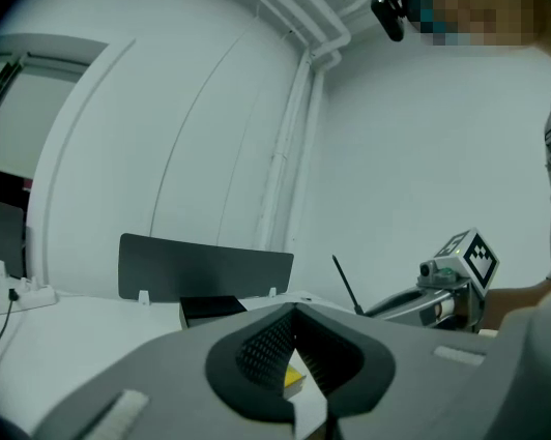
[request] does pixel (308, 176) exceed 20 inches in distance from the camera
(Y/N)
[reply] Y.
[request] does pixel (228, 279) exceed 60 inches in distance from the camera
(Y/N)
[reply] N.
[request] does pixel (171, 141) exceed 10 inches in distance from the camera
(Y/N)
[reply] Y.
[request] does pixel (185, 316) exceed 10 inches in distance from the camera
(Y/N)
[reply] Y.
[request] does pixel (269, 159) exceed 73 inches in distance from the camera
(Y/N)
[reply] N.
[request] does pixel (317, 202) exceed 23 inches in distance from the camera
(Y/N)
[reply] Y.
